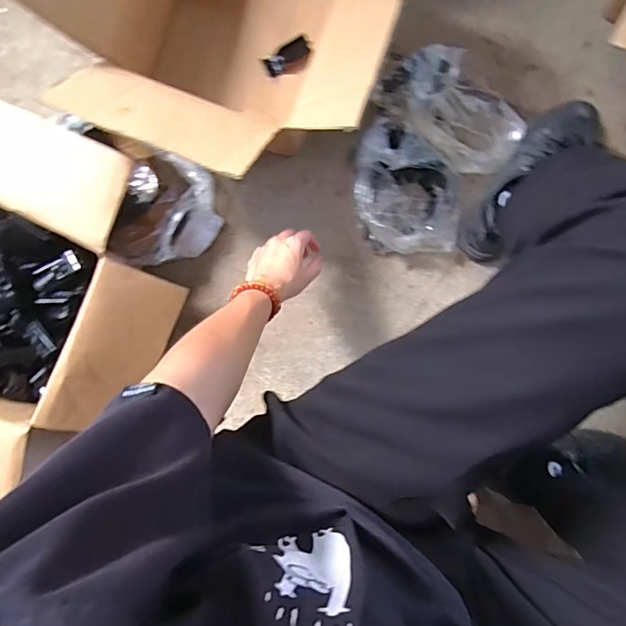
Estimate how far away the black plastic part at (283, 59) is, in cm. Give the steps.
Edges: (265, 69), (309, 42)
True span: about 8.5 cm
Apparent span = sqrt((309 - 265)^2 + (69 - 42)^2) = 52 px
Focal length: about 460 px
Distance from the camera = focal length * true span / apparent span = 460 * 8.5 / 52 = 75.2 cm
